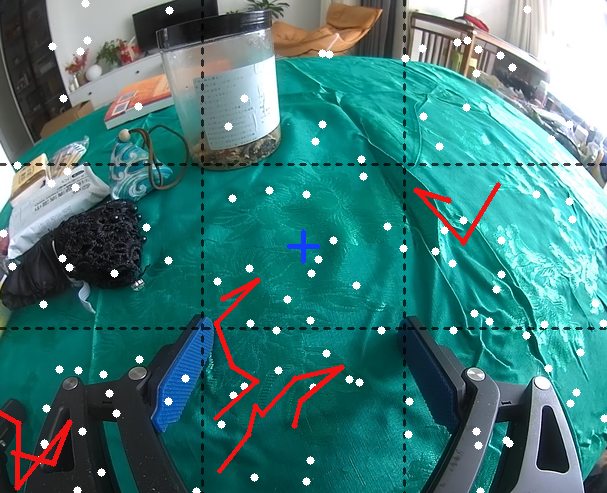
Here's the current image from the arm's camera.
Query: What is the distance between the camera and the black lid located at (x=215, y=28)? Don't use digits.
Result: eleven centimetres
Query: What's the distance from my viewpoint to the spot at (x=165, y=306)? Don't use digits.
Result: twelve centimetres
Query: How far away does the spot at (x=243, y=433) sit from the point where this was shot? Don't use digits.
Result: nine centimetres
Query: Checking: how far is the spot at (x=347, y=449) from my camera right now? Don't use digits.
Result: eight centimetres
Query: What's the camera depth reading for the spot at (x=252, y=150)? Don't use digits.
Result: nineteen centimetres
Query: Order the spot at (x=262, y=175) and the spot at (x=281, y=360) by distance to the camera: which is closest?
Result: the spot at (x=281, y=360)
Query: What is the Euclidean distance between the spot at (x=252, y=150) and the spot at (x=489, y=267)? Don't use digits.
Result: eighteen centimetres
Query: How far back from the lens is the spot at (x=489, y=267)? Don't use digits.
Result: thirteen centimetres
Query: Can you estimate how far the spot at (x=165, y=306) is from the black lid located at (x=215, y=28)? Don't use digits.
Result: sixteen centimetres
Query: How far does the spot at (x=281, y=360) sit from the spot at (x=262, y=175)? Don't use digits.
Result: thirteen centimetres
